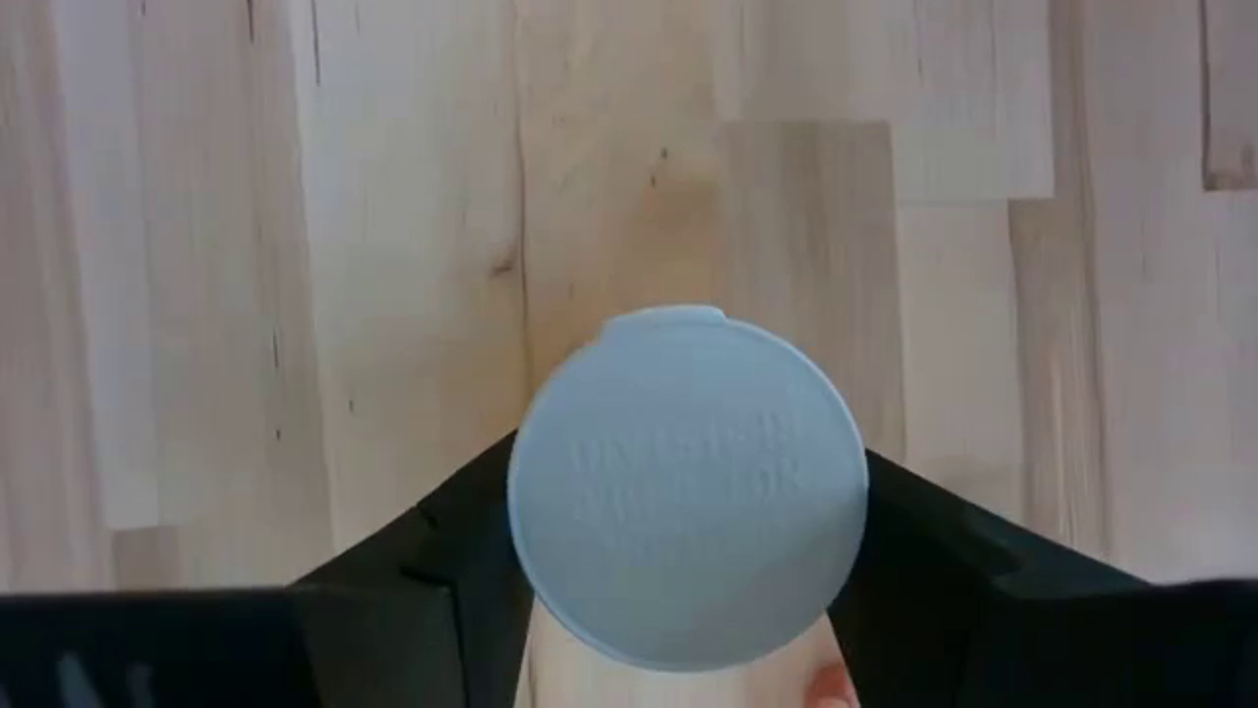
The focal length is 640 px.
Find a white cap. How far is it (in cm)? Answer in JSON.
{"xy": [688, 484], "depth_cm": 7.9}
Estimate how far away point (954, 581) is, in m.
0.06
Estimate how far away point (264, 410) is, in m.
0.14
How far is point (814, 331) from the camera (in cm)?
15.5
